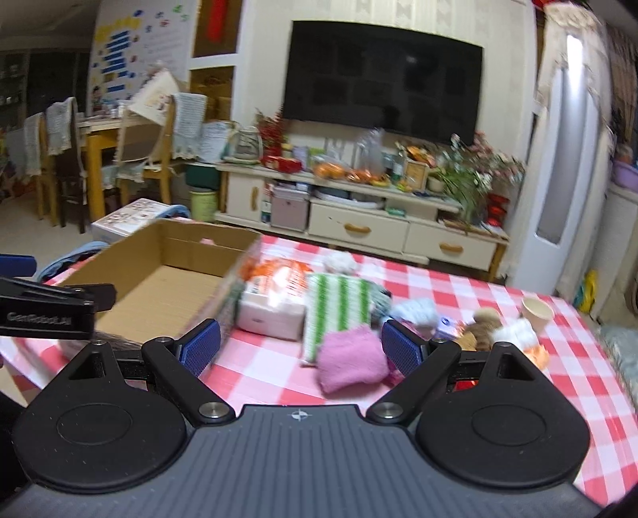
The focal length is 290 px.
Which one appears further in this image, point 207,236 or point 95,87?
point 95,87

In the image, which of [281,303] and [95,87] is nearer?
[281,303]

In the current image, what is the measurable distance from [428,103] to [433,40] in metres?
0.392

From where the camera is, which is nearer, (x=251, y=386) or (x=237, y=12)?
(x=251, y=386)

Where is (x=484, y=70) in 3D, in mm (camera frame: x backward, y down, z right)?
(-1192, -993, 989)

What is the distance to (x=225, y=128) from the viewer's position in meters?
1.742

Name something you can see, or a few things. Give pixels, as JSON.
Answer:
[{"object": "paper cup", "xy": [536, 311]}]

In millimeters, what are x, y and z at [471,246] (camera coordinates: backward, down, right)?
(-1289, -17, 811)

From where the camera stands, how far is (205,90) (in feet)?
5.900

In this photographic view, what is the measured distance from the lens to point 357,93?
1.457 meters

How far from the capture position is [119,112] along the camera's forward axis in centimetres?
138.1

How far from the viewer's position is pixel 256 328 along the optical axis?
13.54 inches

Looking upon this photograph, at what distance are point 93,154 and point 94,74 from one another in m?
1.675

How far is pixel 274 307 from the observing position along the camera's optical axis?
331 millimetres

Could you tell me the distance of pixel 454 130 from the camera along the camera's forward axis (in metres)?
1.343

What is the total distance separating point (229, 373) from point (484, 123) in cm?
168.6

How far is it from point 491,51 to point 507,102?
0.318 metres

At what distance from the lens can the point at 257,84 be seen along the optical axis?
1.662m
